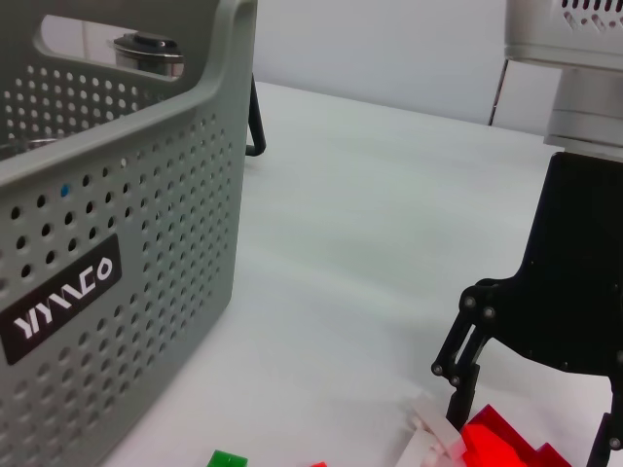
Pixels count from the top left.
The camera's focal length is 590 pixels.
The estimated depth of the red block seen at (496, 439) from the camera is 28.6 cm.
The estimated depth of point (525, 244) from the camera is 49.8 cm.
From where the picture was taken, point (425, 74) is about 81.8 cm away.
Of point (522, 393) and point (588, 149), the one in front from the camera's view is point (588, 149).
